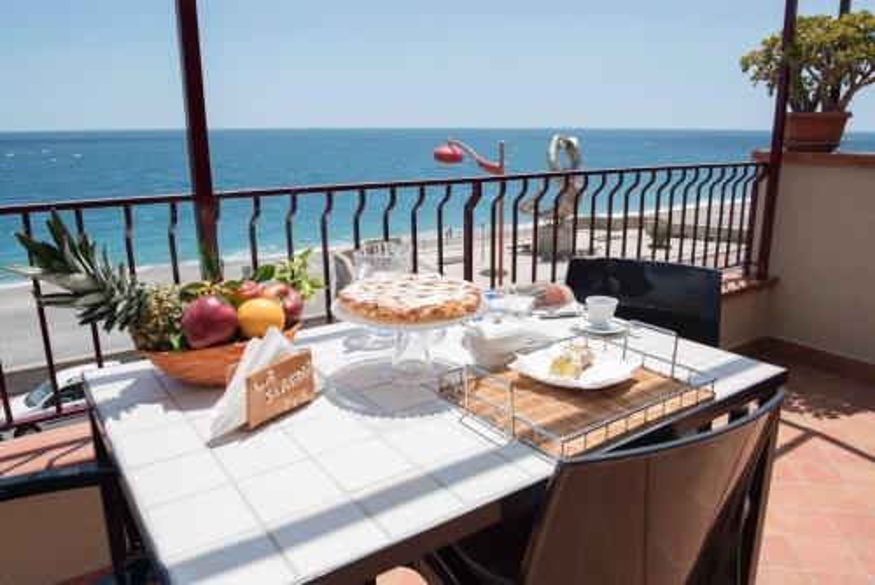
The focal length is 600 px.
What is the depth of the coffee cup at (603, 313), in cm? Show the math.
Endpoints: (601, 295), (601, 330)
True span ≈ 9.4 cm
Span in pixels = 330 - 295 = 35 px
Distance from the camera = focal length · true span / span in pixels = 600 · 9.4 / 35 = 161.1 cm
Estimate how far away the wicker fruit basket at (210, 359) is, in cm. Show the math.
Endpoints: (141, 353), (300, 325)
True span ≈ 33.9 cm
Span in pixels = √((300 - 141)² + (353 - 325)²) = 161 px
Distance from the camera = focal length · true span / span in pixels = 600 · 33.9 / 161 = 126.3 cm
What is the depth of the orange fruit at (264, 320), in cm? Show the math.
Endpoints: (237, 318), (285, 318)
True span ≈ 10.5 cm
Span in pixels = 285 - 237 = 48 px
Distance from the camera = focal length · true span / span in pixels = 600 · 10.5 / 48 = 131.2 cm
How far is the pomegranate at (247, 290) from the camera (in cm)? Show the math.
Endpoints: (233, 291), (261, 291)
True span ≈ 6.4 cm
Span in pixels = 261 - 233 = 28 px
Distance from the camera = focal length · true span / span in pixels = 600 · 6.4 / 28 = 137.1 cm
